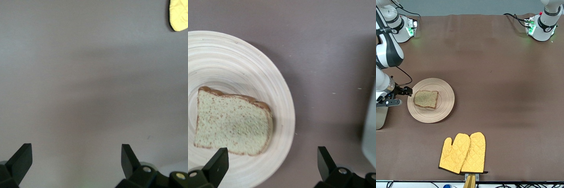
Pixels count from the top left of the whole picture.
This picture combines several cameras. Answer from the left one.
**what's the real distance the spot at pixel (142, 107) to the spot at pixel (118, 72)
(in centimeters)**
~17.8 cm

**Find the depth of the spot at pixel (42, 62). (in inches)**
I'd estimate 18.5 in.

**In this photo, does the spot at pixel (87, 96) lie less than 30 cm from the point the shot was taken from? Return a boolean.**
False

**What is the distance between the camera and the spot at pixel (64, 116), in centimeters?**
It's roughly 53.9 cm from the lens.

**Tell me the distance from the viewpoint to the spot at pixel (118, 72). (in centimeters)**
Estimated at 54.3 cm.

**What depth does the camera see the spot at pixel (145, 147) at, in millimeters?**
I'd estimate 669 mm.

